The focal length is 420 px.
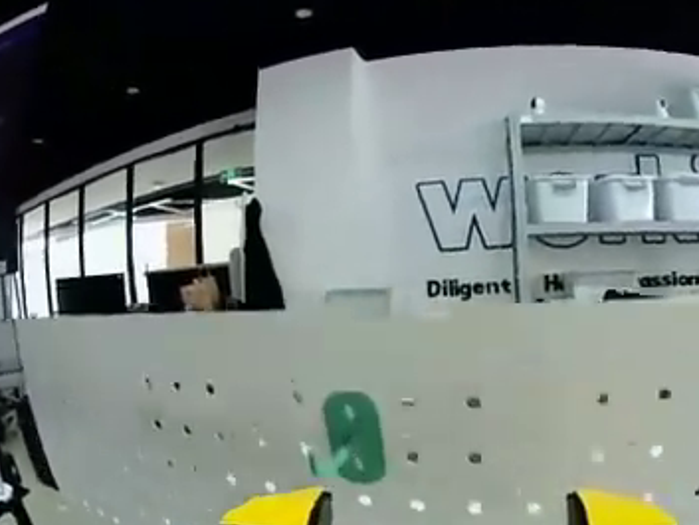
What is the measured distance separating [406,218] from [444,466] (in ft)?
8.321

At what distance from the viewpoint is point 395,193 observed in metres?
2.663

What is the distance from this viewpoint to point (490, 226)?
247.5 centimetres

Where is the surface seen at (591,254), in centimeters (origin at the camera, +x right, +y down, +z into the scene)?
(146.1, -7.0, 225.7)

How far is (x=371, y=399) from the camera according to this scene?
0.164m

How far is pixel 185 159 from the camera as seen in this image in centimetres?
399.2

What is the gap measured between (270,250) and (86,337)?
2.575m

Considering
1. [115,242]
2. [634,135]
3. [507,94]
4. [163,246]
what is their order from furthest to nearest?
[115,242], [163,246], [507,94], [634,135]

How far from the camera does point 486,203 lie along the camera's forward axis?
8.130 feet

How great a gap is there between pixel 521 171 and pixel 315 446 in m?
1.912

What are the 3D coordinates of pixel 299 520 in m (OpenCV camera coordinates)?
(-0.015, 0.061, 0.087)

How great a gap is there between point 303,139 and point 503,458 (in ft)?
8.984

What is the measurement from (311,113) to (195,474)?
2723 mm

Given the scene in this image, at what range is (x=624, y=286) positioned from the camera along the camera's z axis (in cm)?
218.2

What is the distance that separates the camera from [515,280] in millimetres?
2182

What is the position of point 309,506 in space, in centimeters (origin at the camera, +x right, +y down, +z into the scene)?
(-1.3, 6.1, 9.4)

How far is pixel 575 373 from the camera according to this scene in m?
0.134

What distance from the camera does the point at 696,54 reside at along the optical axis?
6.278 ft

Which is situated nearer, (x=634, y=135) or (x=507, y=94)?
(x=634, y=135)

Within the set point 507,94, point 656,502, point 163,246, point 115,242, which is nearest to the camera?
point 656,502

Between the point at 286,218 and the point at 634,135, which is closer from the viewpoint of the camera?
the point at 634,135

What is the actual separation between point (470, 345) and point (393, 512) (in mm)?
87
